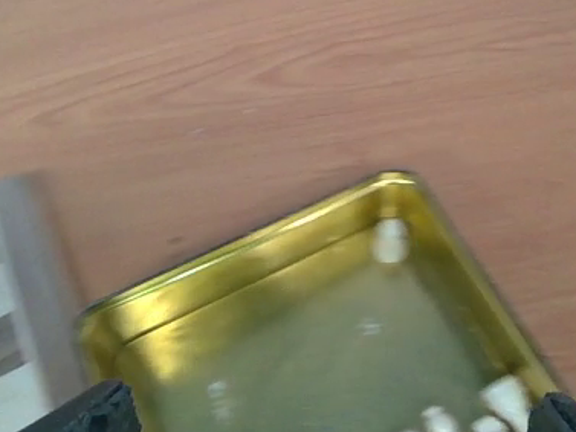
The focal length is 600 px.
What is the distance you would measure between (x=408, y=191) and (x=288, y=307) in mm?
86

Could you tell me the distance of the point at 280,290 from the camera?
31.3 centimetres

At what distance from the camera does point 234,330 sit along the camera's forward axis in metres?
0.305

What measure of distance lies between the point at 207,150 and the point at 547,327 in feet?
0.710

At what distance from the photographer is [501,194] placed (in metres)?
0.328

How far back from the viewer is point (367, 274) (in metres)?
0.311

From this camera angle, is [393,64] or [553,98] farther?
[393,64]

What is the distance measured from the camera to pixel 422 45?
0.390m

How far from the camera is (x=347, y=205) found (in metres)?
0.286

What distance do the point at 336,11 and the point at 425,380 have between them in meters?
0.261

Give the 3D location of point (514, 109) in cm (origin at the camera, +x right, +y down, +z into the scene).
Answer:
(13.8, -6.5, 35.6)

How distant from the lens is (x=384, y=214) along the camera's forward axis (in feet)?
1.016

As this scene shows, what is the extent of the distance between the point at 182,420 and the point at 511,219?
0.199 metres

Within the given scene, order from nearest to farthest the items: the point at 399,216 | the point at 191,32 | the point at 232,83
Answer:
1. the point at 399,216
2. the point at 232,83
3. the point at 191,32

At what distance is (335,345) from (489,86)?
192mm

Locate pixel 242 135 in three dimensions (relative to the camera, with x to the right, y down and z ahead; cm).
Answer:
(-2.8, -5.0, 36.9)

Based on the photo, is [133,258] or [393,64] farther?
[393,64]

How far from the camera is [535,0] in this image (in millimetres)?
399

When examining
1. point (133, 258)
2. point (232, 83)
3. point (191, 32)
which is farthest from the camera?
point (191, 32)

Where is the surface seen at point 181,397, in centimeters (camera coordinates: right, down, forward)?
(-5.1, 8.7, 29.1)

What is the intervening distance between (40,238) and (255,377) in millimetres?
135

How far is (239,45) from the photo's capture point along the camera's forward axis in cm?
40.8
